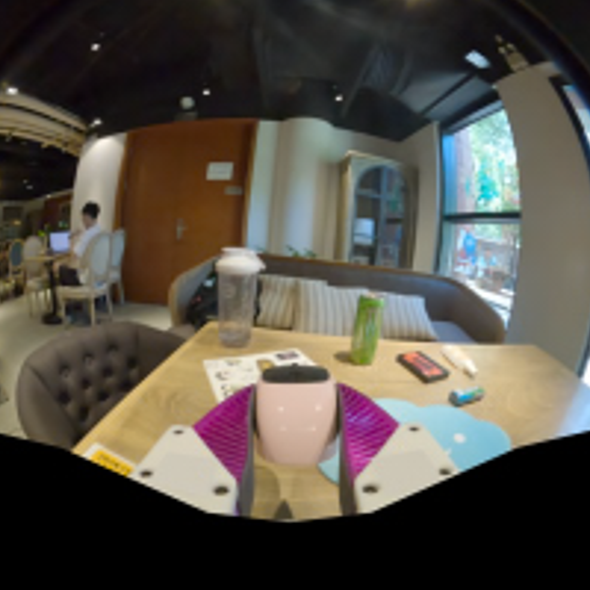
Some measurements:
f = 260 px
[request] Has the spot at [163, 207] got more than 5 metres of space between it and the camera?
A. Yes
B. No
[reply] B.
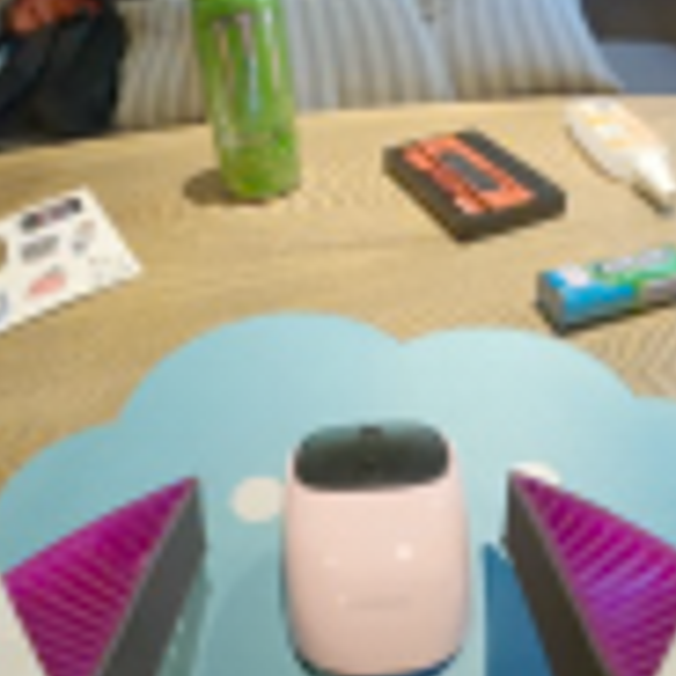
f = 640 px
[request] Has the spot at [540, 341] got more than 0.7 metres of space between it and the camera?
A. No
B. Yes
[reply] A.
